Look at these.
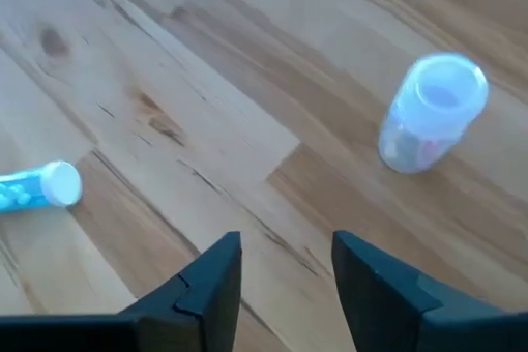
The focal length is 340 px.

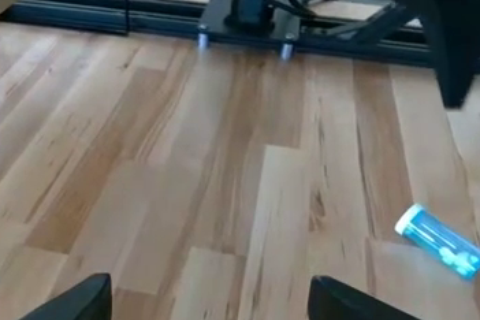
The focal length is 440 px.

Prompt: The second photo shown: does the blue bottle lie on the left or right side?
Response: Right.

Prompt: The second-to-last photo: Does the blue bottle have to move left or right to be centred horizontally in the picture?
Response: Right.

